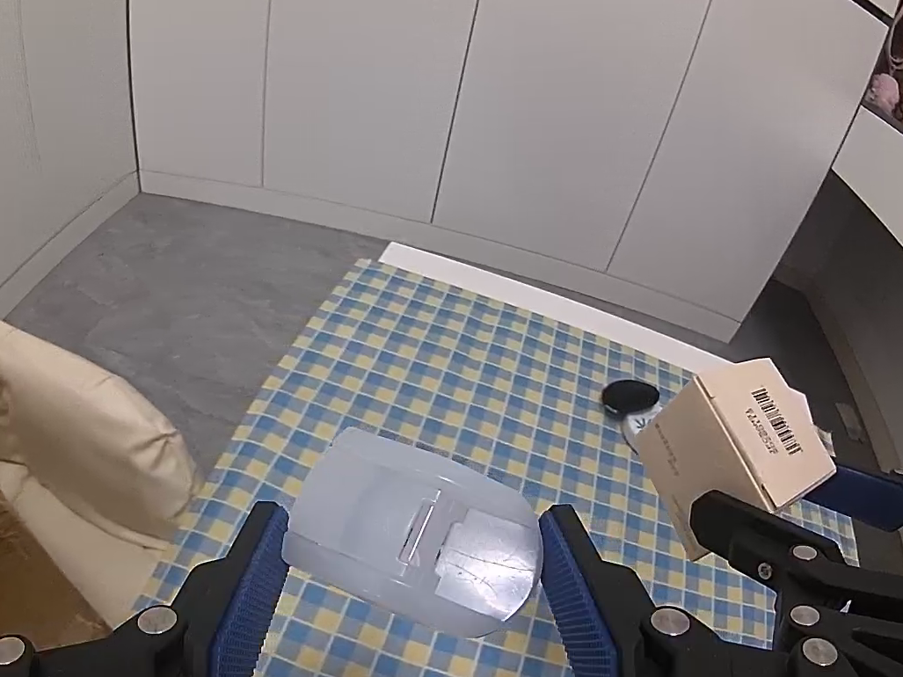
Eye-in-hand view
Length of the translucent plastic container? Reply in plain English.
The object referred to as the translucent plastic container is roughly 5.5cm long.
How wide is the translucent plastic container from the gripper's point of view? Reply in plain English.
The width of the translucent plastic container is 3.5cm.
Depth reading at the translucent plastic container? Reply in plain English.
From where the picture was taken, the translucent plastic container is about 11.1cm away.
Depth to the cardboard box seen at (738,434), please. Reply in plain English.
In this image, the depth of the cardboard box seen at (738,434) is roughly 14.2cm.
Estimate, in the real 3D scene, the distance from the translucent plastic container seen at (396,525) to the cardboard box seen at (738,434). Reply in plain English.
The straight-line distance between the translucent plastic container seen at (396,525) and the cardboard box seen at (738,434) is 10.8cm.
